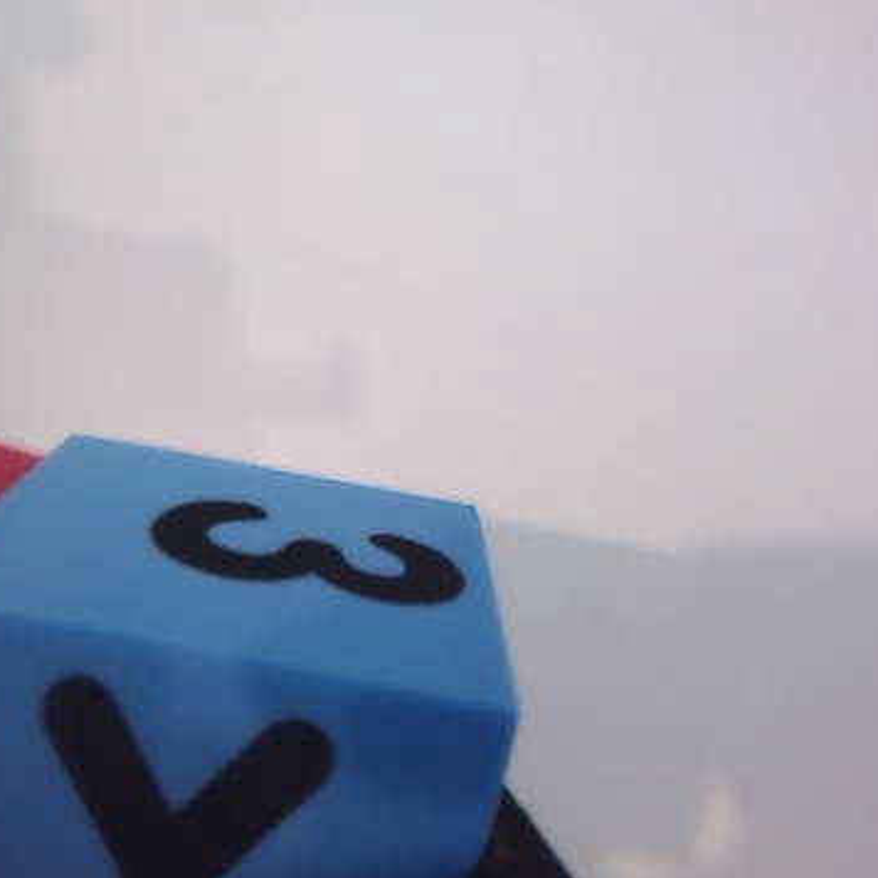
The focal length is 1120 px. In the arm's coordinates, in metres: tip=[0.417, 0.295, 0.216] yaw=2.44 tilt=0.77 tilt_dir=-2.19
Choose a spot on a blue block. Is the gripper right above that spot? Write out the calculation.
Blue block: pixel (196, 716)
Going straight down, the gripper lands at: (190, 802)
Offset right in the picture ≈ 0.001 m
Offset up in the picture ≈ 0.008 m
Picture right, in the arm's axes = (cos(yaw), sin(yaw)) = (cos(2.44), sin(2.44)) = (-0.764, 0.645)
Picture up, in the arm's axes = (-sin(yaw), cos(yaw)) = (-0.645, -0.764)
Move = offset right × picture right + offset up × picture up = 0.001 × (-0.764, 0.645) + 0.008 × (-0.645, -0.764) = (-0.006, -0.005) m
New position = tip + move = (0.417, 0.295) + (-0.006, -0.005) = (0.411, 0.290) m
Distance to move = √((-0.006)² + (-0.005)²) = 0.008 m
Lined up (within 0.02 m)? 0.008 < 0.02, so yes
